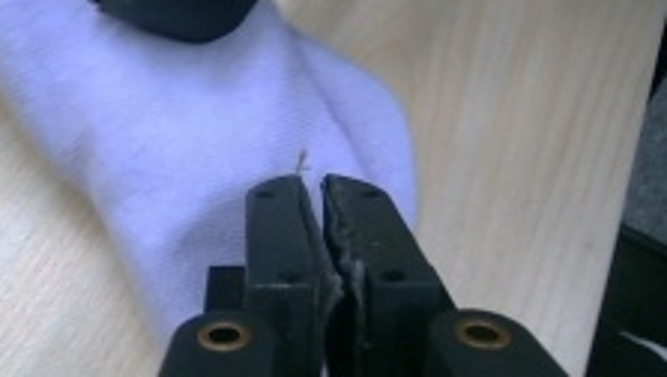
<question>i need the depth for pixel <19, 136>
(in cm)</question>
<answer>Estimated at 12.8 centimetres.</answer>
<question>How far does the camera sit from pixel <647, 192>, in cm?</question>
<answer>Estimated at 110.7 centimetres.</answer>
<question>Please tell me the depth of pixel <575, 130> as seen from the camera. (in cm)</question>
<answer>Pixel <575, 130> sits about 17.1 centimetres away.</answer>
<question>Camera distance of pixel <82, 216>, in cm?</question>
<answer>Its depth is about 12.4 centimetres.</answer>
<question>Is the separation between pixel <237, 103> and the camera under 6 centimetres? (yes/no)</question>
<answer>no</answer>
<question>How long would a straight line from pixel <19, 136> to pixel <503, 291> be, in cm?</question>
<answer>Around 10.7 centimetres.</answer>
